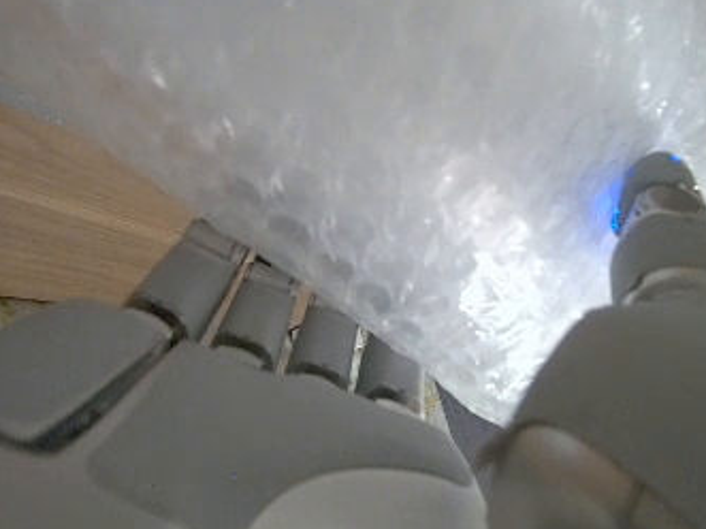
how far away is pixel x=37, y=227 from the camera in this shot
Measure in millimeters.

Around 400 millimeters.

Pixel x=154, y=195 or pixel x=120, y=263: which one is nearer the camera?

pixel x=154, y=195

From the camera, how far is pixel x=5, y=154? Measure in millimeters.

Close to 319 millimeters.

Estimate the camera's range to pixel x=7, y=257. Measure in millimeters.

I'd estimate 425 millimeters.

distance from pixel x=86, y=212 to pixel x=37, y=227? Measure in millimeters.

Just about 44 millimeters.

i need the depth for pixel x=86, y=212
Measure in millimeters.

I'd say 401 millimeters.

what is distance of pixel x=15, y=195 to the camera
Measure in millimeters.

Its depth is about 358 millimeters.

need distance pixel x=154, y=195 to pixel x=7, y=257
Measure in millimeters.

Roughly 152 millimeters in a straight line.

